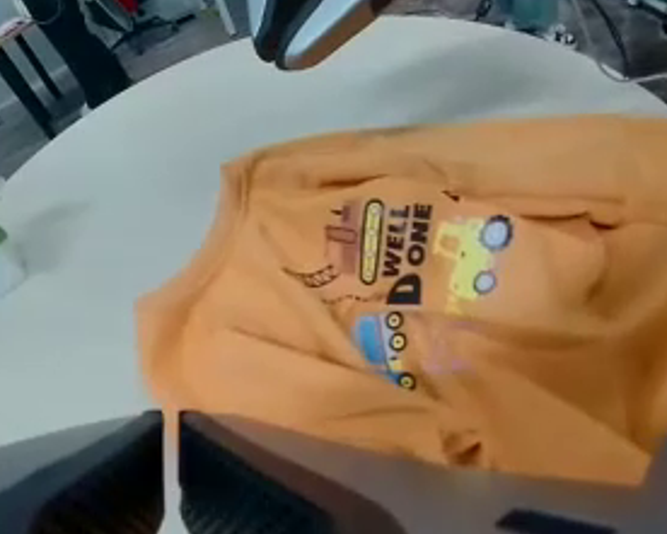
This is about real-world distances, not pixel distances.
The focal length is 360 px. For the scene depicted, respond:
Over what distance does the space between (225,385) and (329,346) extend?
0.233ft

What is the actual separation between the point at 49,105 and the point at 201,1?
63.11 inches

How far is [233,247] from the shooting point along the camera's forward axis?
29.3cm

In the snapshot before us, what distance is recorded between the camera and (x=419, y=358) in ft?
0.784

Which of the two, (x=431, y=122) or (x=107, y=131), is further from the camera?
(x=107, y=131)

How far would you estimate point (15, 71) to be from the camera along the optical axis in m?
1.607

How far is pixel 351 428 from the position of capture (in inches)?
8.39

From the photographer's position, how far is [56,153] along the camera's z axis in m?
0.438

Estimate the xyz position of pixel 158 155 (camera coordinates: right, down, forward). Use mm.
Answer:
(-205, -138, 395)

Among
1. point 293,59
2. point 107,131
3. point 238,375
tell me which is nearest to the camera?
point 293,59

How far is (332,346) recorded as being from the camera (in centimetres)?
24.4

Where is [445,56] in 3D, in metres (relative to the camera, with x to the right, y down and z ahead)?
(0.151, -0.243, 0.431)

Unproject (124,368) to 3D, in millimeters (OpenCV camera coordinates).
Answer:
(-158, 86, 252)

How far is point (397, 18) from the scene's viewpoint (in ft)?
1.652

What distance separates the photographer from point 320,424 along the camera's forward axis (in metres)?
0.215

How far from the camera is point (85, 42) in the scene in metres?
1.506

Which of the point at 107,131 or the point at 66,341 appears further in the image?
the point at 107,131

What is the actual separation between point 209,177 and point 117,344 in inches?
7.78

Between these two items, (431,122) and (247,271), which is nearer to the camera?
(247,271)

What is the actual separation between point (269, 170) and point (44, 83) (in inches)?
118.06

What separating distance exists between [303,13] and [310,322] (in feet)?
0.623

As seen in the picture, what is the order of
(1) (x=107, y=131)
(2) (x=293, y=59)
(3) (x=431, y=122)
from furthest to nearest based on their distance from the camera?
(1) (x=107, y=131), (3) (x=431, y=122), (2) (x=293, y=59)

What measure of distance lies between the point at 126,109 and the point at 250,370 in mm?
477
